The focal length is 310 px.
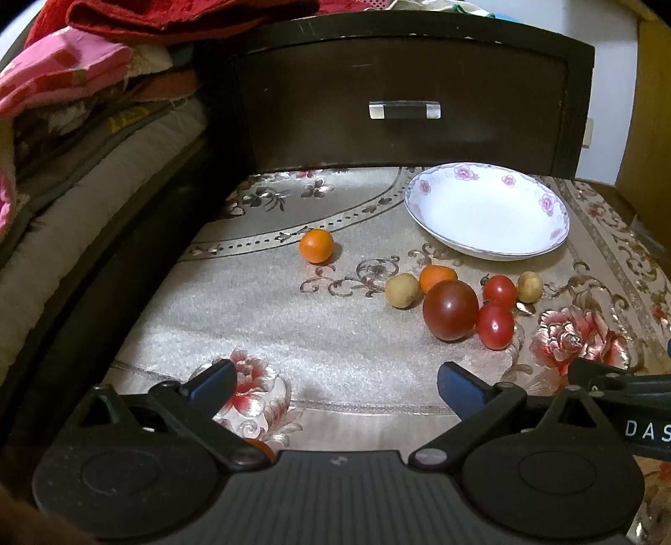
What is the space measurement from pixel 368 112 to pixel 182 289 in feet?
1.024

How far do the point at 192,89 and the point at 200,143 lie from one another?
0.288 ft

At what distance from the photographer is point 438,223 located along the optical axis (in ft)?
1.000

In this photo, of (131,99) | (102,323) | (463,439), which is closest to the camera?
(463,439)

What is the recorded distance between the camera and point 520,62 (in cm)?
25.9

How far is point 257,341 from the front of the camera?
23.7 cm

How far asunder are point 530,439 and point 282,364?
185 mm

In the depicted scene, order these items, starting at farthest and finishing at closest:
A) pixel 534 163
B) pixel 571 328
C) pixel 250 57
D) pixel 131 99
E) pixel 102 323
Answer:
pixel 534 163 > pixel 250 57 > pixel 131 99 > pixel 102 323 > pixel 571 328

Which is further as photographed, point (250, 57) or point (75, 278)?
point (250, 57)

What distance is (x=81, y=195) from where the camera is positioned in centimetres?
20.6

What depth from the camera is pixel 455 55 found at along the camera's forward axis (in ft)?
0.913

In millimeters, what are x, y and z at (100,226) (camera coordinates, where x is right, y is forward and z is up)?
(-229, 232, 62)

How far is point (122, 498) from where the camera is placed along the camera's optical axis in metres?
0.038

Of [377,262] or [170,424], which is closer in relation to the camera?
[170,424]

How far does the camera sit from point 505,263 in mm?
265

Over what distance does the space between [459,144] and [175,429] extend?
1.422 feet

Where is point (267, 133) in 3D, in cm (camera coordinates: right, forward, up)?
(-9.9, 39.6, 22.4)

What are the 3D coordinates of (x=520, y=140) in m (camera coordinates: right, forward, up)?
(0.253, 0.340, 0.208)

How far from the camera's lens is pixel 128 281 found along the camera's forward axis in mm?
264

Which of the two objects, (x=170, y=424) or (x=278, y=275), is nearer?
(x=170, y=424)

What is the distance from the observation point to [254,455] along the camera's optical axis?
0.201 feet

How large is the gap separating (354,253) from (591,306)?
0.236 metres

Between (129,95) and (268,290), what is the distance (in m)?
0.300
